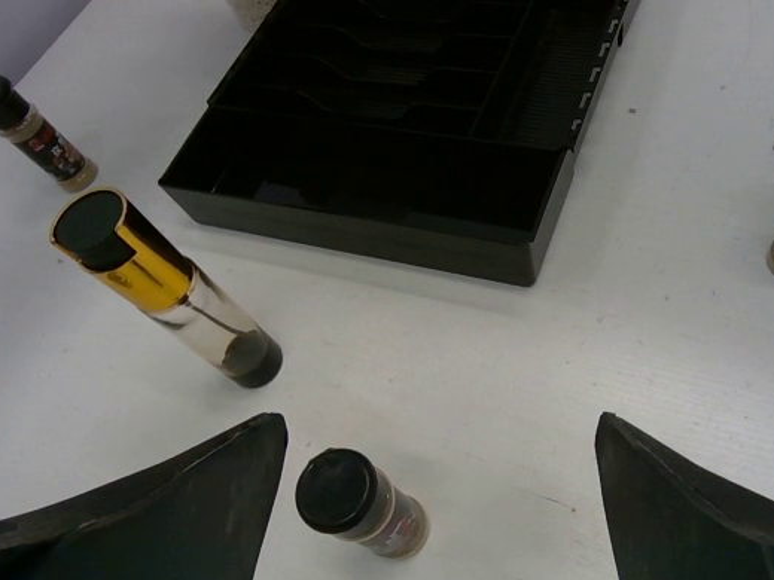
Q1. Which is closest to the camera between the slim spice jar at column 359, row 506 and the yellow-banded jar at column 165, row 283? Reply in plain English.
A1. The slim spice jar is nearer.

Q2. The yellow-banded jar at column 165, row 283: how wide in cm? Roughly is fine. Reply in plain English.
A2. Maybe 4cm.

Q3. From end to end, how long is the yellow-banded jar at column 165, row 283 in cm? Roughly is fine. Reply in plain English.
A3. 17cm or so.

